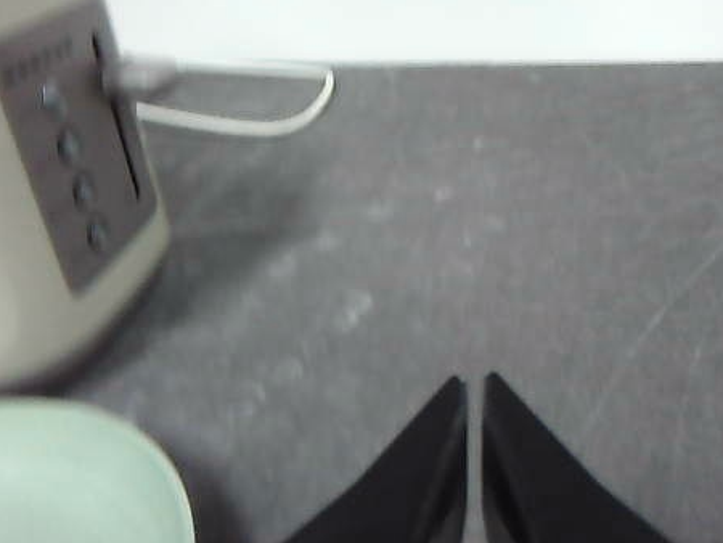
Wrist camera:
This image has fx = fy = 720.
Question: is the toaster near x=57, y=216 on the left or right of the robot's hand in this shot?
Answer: left

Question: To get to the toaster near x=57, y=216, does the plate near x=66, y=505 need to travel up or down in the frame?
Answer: up

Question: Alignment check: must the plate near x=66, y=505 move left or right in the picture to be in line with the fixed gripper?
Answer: right

